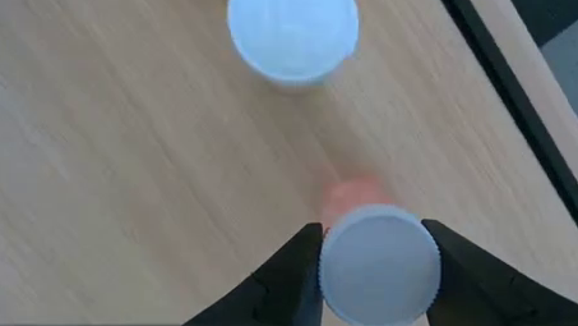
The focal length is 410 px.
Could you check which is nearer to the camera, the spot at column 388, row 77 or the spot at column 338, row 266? the spot at column 338, row 266
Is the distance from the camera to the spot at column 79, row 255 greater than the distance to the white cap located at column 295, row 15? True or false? true
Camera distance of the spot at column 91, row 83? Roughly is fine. 15 centimeters
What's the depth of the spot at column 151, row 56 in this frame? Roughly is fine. 15 centimeters
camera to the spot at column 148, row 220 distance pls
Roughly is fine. 15 centimeters
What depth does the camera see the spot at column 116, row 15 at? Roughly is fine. 15 centimeters
